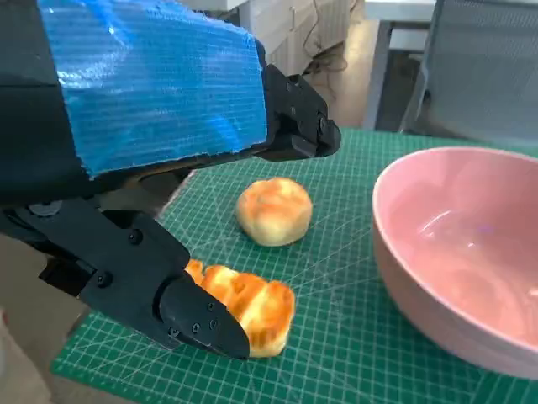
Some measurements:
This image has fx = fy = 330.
To slide the pink bowl at (457, 252) away from the centre of the photo, which side of it should I push, left or right? Format: JSON
=> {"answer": "left"}
Moving the pink bowl at (457, 252) the greatest distance sideways to touch a side border, which border, left or right, would it touch? Format: JSON
=> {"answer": "left"}
